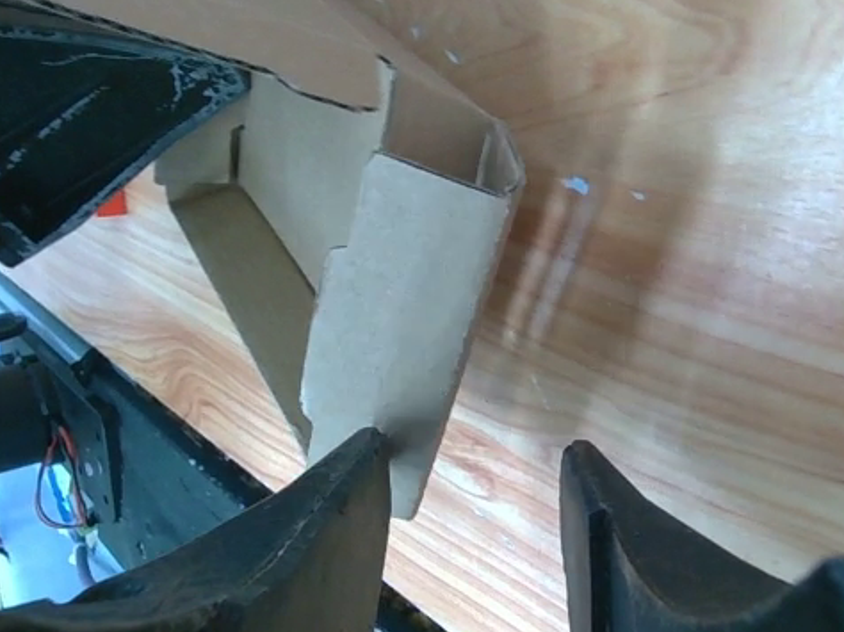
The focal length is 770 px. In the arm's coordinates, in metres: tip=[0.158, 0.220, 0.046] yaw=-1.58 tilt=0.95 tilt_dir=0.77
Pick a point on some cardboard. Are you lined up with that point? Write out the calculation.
Cardboard: pixel (314, 164)
Spot straight below the gripper: (580, 408)
Gap right in the picture ≈ -0.091 m
Gap up in the picture ≈ 0.053 m
Picture right, in the arm's axes = (cos(yaw), sin(yaw)) = (cos(-1.58), sin(-1.58)) = (-0.009, -1.000)
Picture up, in the arm's axes = (-sin(yaw), cos(yaw)) = (1.000, -0.009)
Move = gap right × picture right + gap up × picture up = -0.091 × (-0.009, -1.000) + 0.053 × (1.000, -0.009) = (0.054, 0.091) m
Goal = tip + move = (0.158, 0.220) + (0.054, 0.091) = (0.212, 0.311) m
Distance to move = √(0.054² + 0.091²) = 0.106 m
Lined up (within 0.02 m)? 0.106 ≥ 0.02, so no
